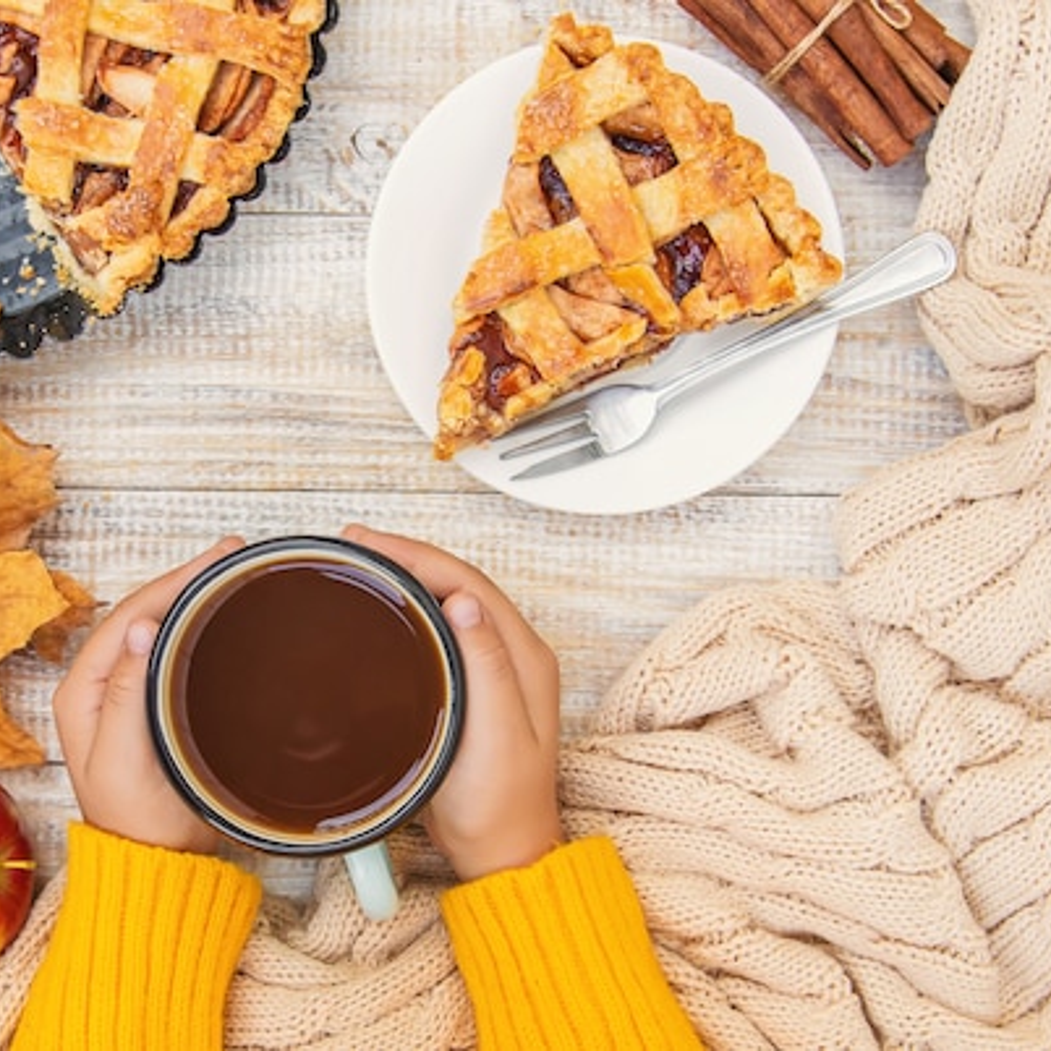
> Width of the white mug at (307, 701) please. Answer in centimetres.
I'd put it at 9.7 cm.
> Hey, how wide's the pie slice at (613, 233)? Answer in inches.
Roughly 3.5 in.
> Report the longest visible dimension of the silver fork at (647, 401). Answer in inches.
I'd say 6.6 in.
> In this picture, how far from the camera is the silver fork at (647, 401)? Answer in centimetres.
Looks like 82.8 cm.
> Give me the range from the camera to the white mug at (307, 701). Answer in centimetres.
Around 75.6 cm.
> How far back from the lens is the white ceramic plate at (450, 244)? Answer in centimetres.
Roughly 84.5 cm.
